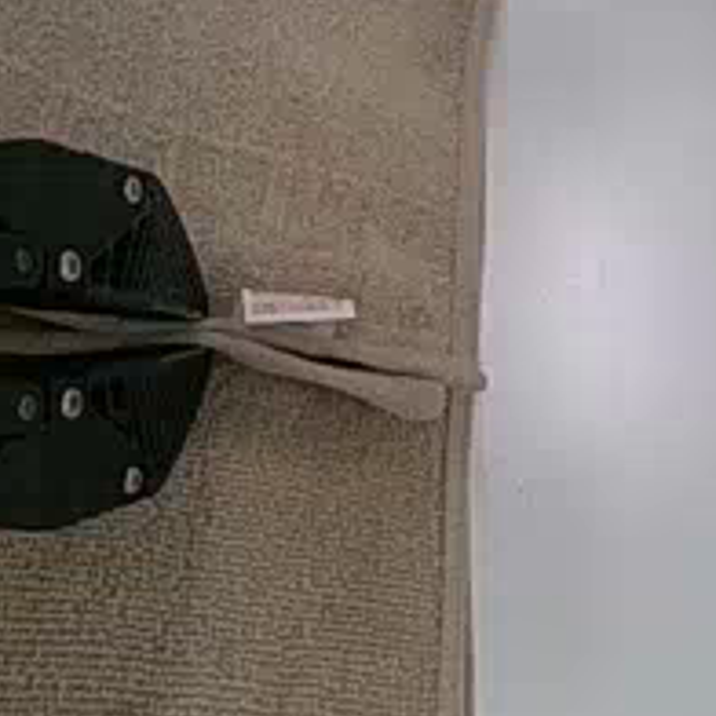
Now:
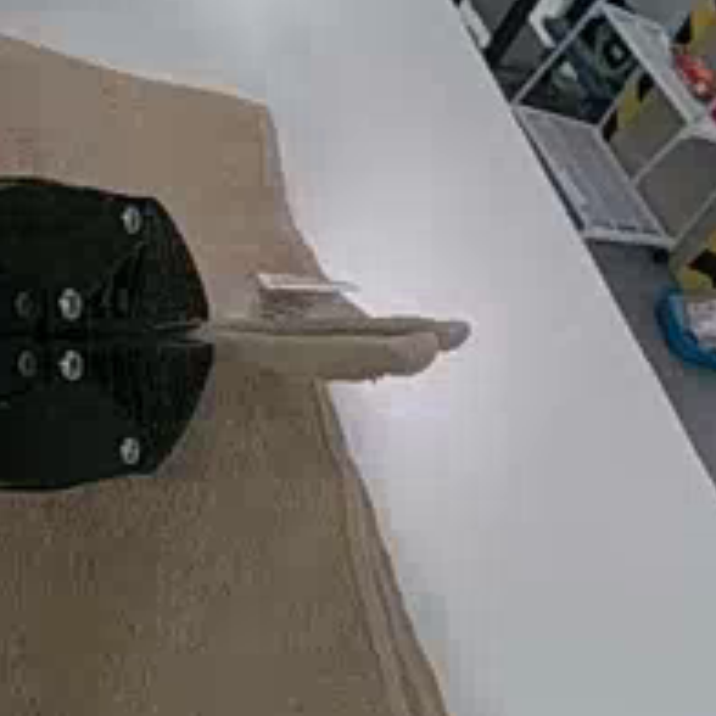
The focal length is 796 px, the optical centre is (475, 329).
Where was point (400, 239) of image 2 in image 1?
[668, 305]
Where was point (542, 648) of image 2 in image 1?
out of view
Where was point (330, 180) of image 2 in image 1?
[580, 182]
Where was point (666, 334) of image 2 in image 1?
out of view
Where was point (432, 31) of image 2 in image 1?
out of view
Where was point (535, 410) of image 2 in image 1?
out of view
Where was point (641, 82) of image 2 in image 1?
out of view
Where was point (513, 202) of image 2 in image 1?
out of view
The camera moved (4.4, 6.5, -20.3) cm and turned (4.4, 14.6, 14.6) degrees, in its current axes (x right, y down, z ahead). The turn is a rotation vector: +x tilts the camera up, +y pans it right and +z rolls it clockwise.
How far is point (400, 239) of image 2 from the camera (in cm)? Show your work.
Match in image 1: (668, 305)
Lens distortion: small
Corrected for the turn = (668, 305) rotated by (-4.4, -14.6, -14.6) degrees = (459, 344)
Parallax in y = 344 - 239 = 105 px
Pixels from centre = 344 - 329 = 15 px
Depth = (focal length · move down - pixels from centre · move ahead) / parallax = (796 · 6.5 - 15 · (-20.3)) / 105 = (5174 - (-304.5)) / 105 = 5478.5 / 105 = 52.2 cm
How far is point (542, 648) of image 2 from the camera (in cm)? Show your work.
Match in image 1: out of view, so can't triangulate
Depth by eye ≈ 37.8 cm
